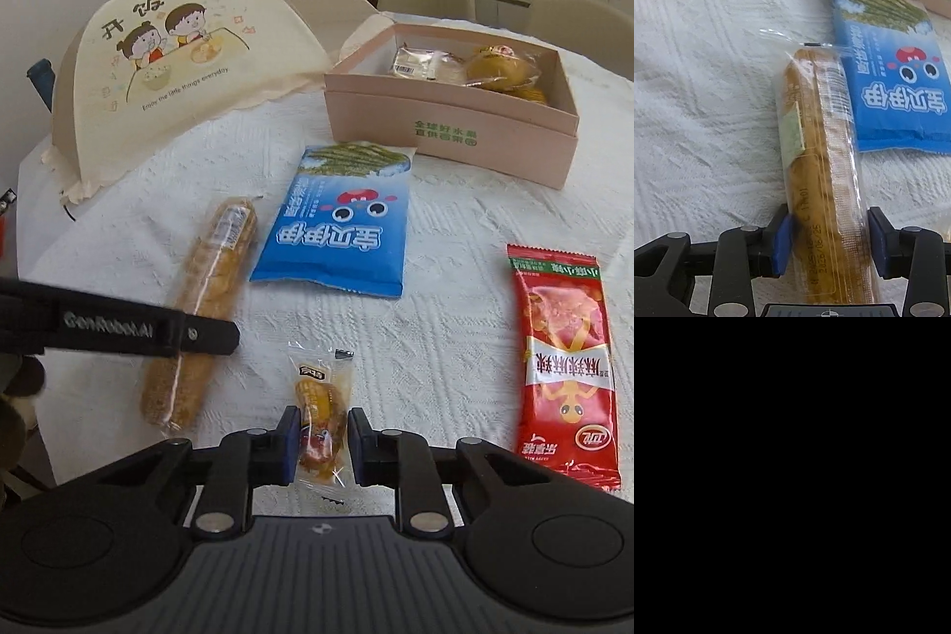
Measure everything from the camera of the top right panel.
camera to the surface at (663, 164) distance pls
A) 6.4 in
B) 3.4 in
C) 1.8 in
A) 6.4 in
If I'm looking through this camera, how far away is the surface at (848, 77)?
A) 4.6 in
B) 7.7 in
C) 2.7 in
B) 7.7 in
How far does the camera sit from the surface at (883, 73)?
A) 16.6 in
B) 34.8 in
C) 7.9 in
C) 7.9 in
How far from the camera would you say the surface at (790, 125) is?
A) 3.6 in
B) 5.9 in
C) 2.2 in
B) 5.9 in
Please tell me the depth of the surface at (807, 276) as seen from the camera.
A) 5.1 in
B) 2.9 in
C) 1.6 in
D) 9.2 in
A) 5.1 in
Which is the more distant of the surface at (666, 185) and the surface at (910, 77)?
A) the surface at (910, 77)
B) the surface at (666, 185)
A) the surface at (910, 77)
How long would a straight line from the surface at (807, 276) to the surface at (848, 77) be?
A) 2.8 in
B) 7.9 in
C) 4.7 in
C) 4.7 in
